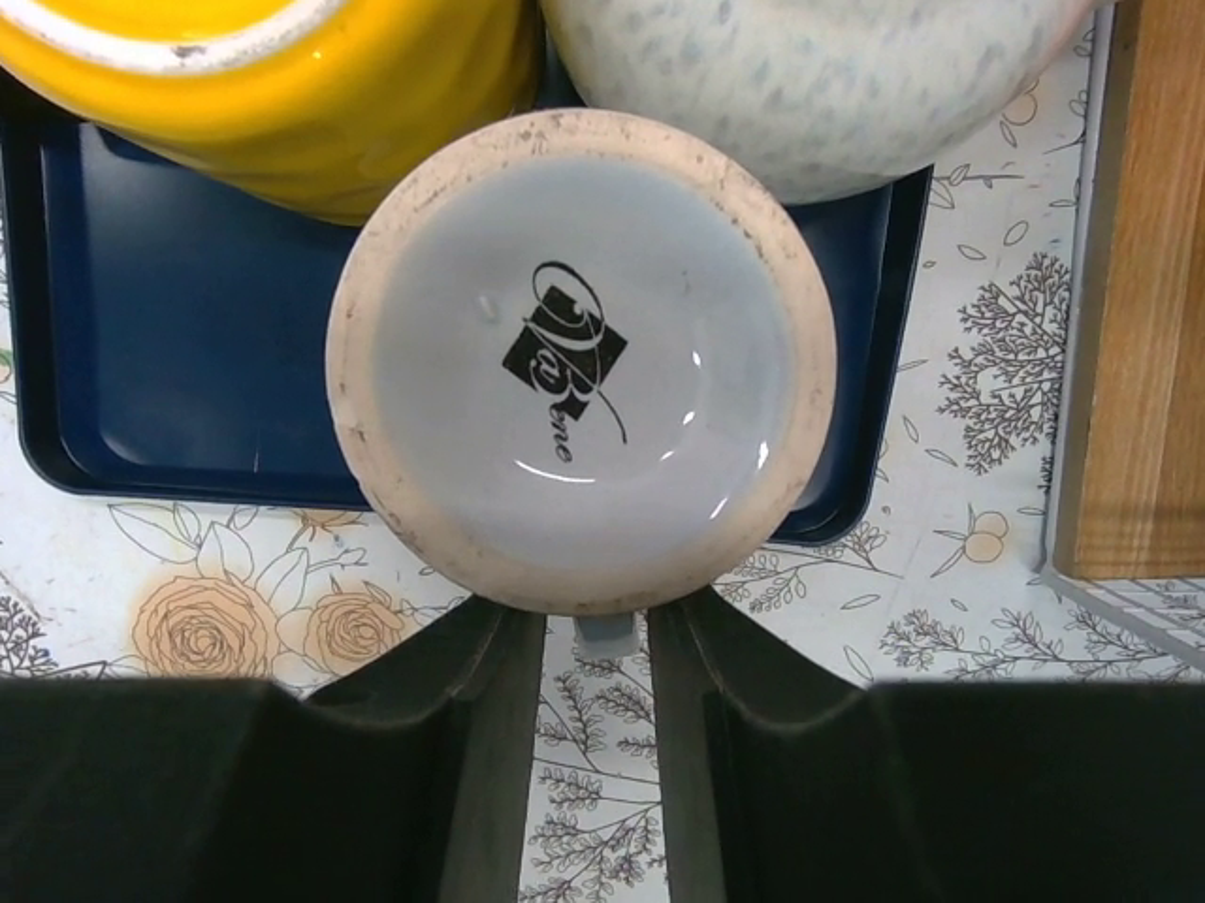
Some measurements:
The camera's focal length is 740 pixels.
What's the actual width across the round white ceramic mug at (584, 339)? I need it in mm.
65
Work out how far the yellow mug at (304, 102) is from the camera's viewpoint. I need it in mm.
102
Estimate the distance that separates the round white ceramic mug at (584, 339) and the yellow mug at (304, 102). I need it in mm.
52
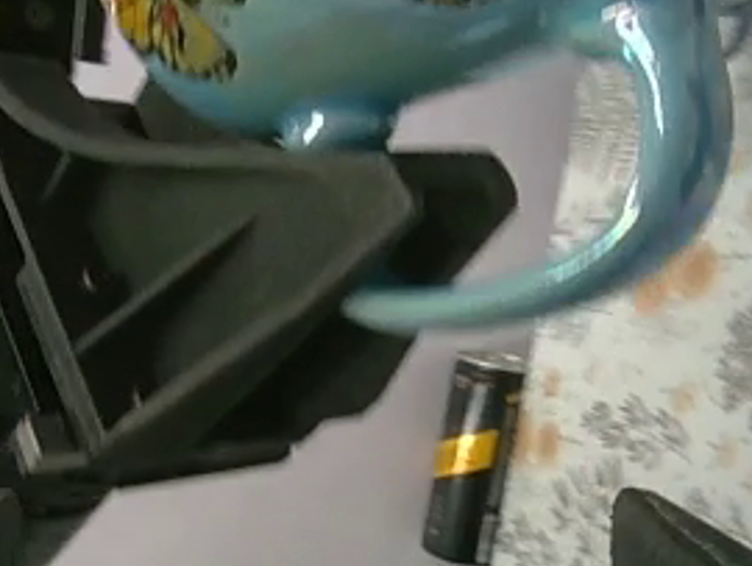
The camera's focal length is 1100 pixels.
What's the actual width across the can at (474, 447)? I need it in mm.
48
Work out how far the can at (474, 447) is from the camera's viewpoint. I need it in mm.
742
